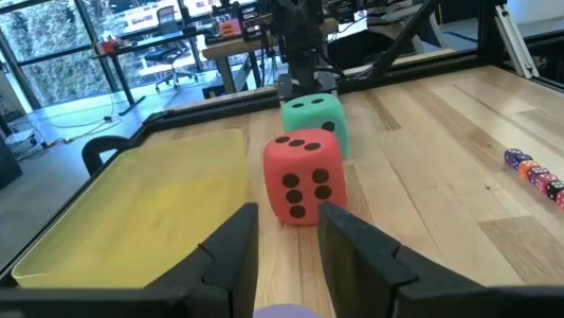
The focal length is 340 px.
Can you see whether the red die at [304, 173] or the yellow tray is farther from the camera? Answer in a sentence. The yellow tray is the farther one.
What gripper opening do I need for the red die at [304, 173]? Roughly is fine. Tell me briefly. 0.08 m, roughly.
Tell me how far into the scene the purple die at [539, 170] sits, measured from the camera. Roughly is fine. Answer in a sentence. That's 0.34 m.
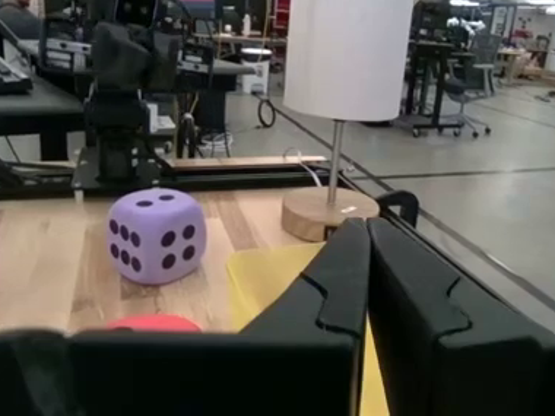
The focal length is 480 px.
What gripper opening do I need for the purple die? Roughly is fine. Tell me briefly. 0.10 m, roughly.
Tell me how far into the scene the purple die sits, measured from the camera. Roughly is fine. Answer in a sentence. That's 0.48 m.
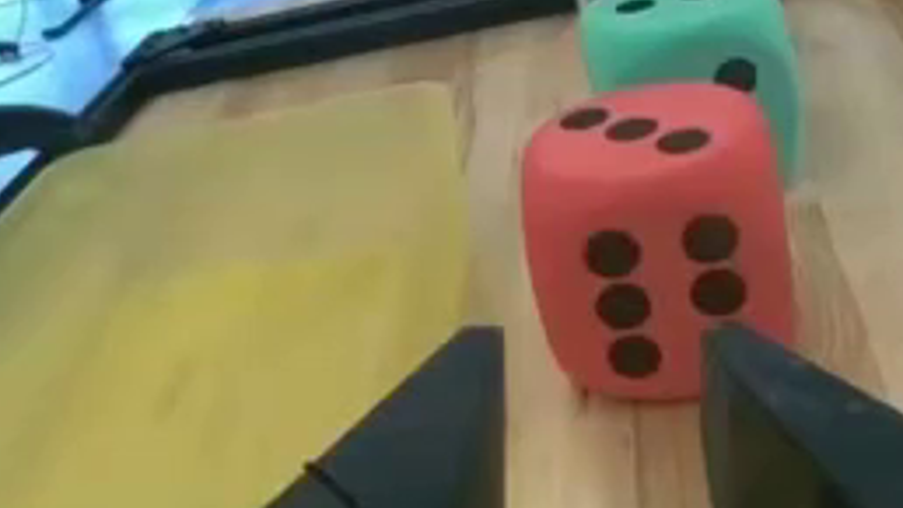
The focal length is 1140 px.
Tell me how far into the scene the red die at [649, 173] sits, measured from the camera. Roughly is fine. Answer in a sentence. That's 0.33 m.
